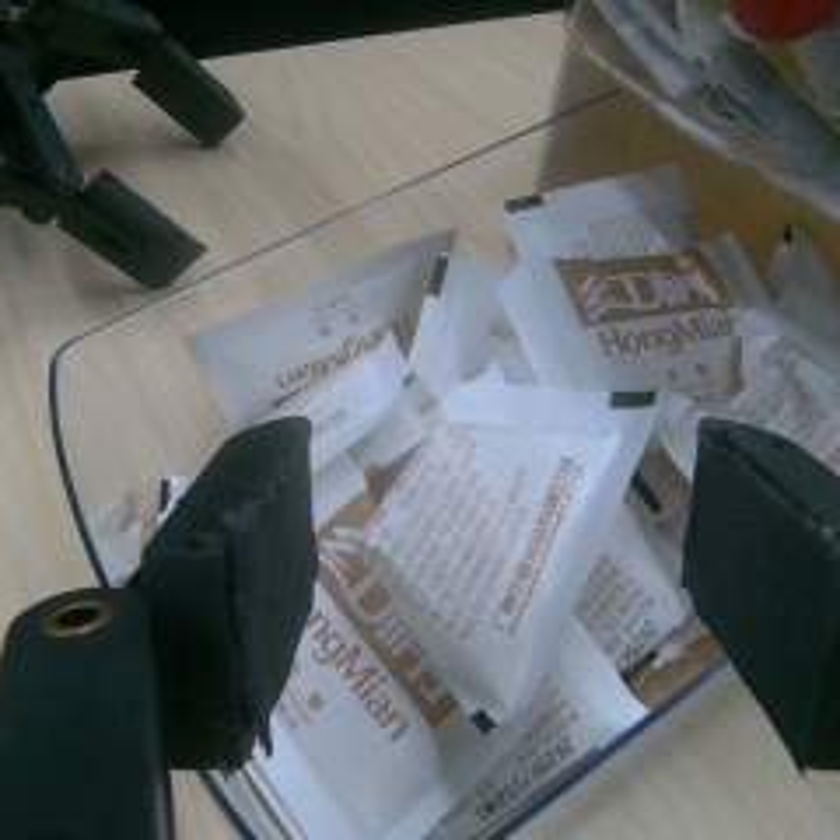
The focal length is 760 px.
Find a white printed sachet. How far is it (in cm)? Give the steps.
Location: (491, 523)
Endpoints: (430, 660), (551, 388)
Apparent size = √((551 - 430)² + (660 - 388)²) = 298 px
True size ≈ 6.0 cm
Distance = focal length × true size / apparent size = 760 × 6.0 / 298 = 15.3 cm
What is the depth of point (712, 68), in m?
0.136
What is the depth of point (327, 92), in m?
0.370
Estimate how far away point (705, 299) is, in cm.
17.6
